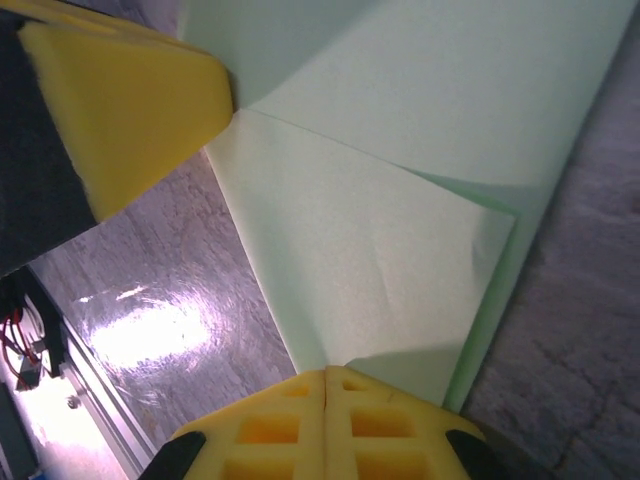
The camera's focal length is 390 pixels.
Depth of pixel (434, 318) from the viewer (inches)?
The depth is 3 inches.
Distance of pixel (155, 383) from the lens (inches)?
Estimated at 7 inches.
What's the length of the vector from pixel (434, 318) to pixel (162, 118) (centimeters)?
7 centimeters
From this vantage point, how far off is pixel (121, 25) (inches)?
Roughly 4 inches.
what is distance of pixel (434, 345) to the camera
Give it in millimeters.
The depth is 73 millimeters.
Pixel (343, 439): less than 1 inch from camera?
nope
